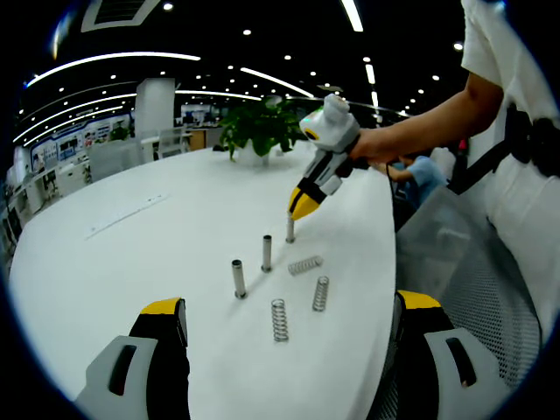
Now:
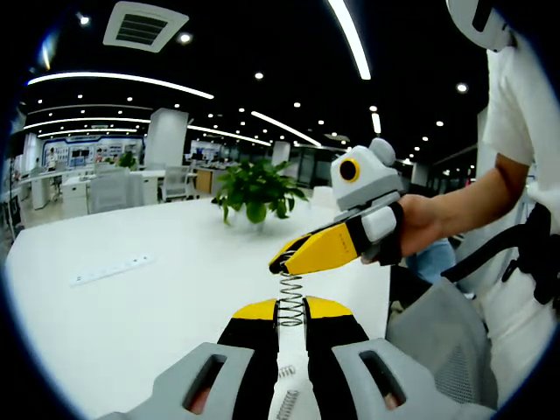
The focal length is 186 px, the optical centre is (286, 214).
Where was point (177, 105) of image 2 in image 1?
[162, 72]
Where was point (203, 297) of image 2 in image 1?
[222, 215]
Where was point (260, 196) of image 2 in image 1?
[265, 130]
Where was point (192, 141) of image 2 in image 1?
[182, 105]
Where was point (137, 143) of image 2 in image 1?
[125, 119]
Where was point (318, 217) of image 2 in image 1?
hidden
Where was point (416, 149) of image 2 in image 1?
[412, 101]
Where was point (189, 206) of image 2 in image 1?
[191, 155]
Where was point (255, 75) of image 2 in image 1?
[243, 32]
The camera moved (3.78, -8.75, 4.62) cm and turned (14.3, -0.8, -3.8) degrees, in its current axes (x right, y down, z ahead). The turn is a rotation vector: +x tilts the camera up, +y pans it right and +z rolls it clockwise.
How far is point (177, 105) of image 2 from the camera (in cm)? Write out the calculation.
Match in image 1: (162, 72)
Lens distortion: too large to triangulate
Depth by eye ≈ 413.7 cm
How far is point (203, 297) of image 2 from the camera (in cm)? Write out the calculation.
Match in image 1: (222, 215)
Lens distortion: too large to triangulate
Depth by eye ≈ 33.7 cm
